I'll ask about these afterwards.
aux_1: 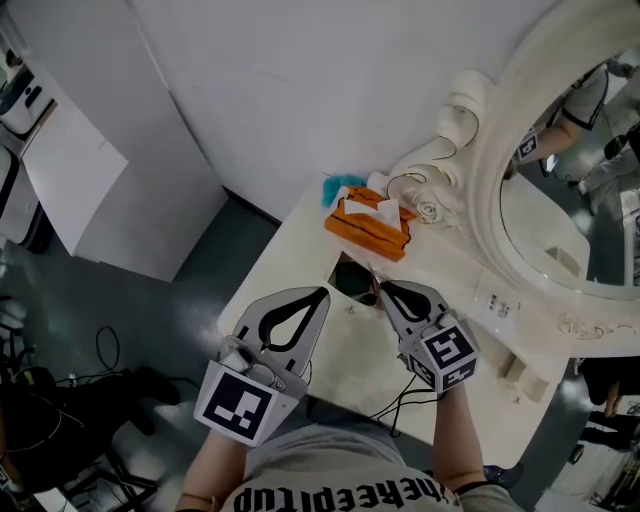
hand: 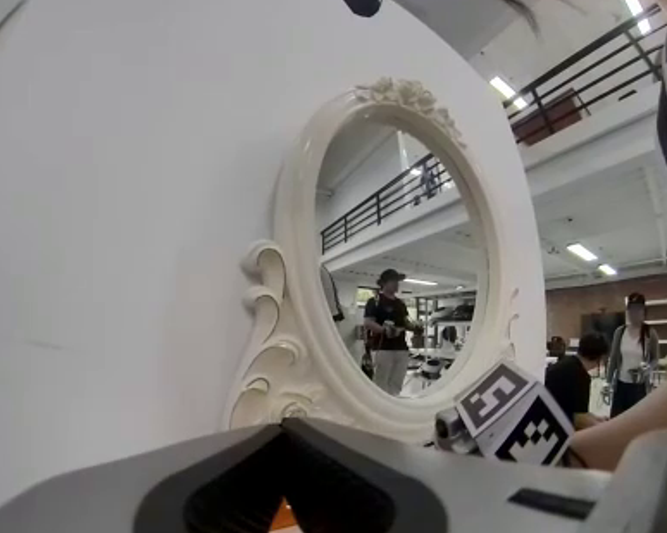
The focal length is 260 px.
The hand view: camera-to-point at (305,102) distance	43.5 cm
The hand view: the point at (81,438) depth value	19.4 cm
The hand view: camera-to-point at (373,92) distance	46.6 cm
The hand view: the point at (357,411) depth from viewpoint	35.3 cm
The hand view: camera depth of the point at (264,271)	33.4 cm
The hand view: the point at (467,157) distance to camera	58.5 cm
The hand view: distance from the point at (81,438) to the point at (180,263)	29.1 cm
